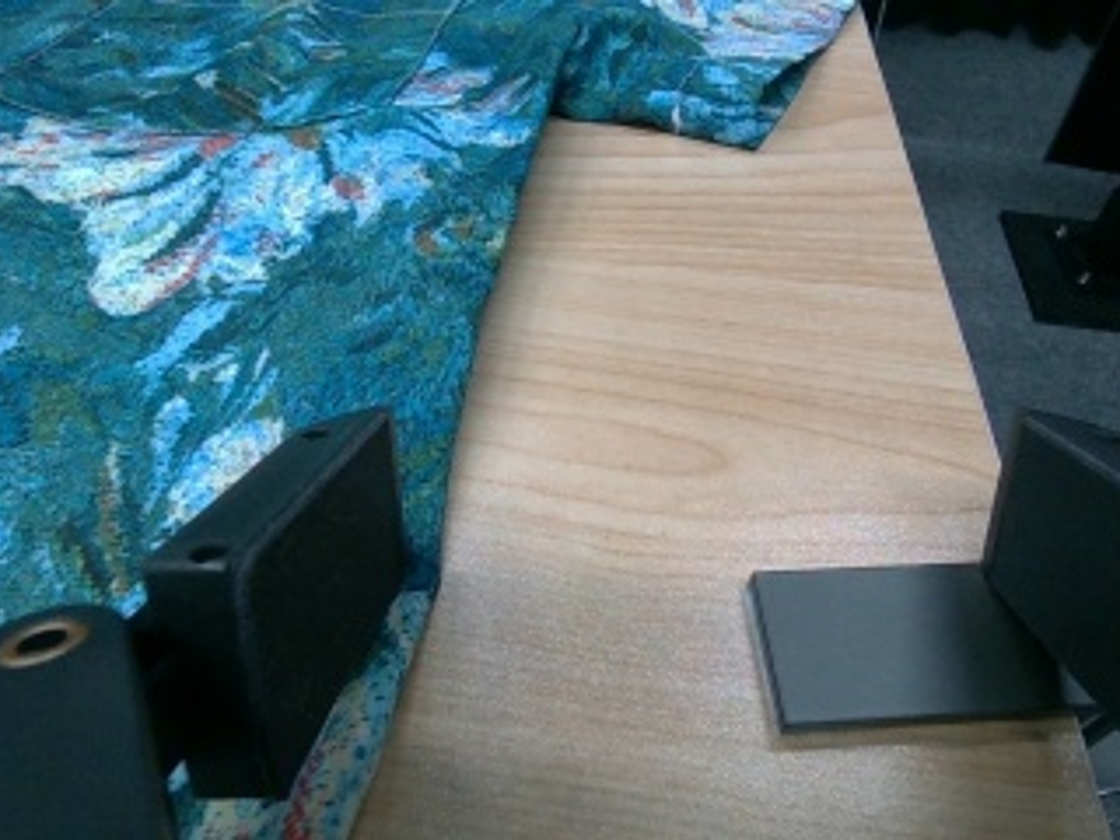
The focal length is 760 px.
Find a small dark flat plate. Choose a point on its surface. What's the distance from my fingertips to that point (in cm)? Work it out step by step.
Where the fingertips would meet: pixel (678, 463), depth ~ 11.2 cm
Small dark flat plate: pixel (901, 645), depth ~ 9.6 cm
Forward = object depth - fingertip depth = 9.6 - 11.2 = -1.6 cm
Right of the fingertips ~ 2.7 cm
Down from the fingertips ~ 2.2 cm
Total distance = sqrt(forward**2 + right**2 + down**2) = sqrt((-1.6)**2 + 2.7**2 + 2.2**2) = 3.8 cm
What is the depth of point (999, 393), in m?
0.971
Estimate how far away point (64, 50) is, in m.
0.204
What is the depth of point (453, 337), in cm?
12.4
